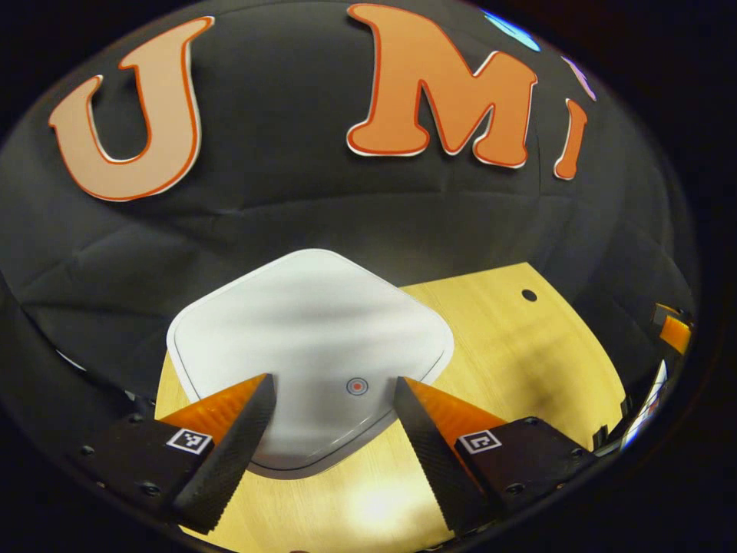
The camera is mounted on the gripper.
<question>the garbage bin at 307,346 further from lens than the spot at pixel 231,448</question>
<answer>Yes.</answer>
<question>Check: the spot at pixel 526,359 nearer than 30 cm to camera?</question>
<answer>No.</answer>
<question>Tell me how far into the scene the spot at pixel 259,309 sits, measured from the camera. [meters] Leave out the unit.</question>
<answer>0.228</answer>
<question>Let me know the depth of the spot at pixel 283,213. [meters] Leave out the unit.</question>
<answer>0.375</answer>
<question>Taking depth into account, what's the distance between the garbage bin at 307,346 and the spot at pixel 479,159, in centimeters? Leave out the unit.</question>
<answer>45.4</answer>
